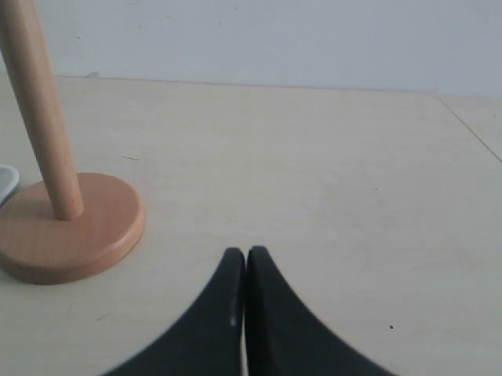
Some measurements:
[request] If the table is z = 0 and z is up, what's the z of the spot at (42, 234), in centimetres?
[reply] 1.7
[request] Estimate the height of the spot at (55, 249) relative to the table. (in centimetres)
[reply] 1.7
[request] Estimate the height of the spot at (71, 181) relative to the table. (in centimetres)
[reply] 5.6
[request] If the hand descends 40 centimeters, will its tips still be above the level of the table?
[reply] nope
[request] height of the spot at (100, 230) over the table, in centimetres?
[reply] 1.8
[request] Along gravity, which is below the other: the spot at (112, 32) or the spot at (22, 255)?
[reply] spot at (22, 255)
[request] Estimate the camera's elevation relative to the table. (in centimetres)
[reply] 25.9
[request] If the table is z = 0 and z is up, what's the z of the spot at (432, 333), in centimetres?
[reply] 0.0
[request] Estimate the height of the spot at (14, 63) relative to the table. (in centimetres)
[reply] 16.4
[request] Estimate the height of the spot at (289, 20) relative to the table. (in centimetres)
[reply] 11.2
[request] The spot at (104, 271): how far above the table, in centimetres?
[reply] 0.0
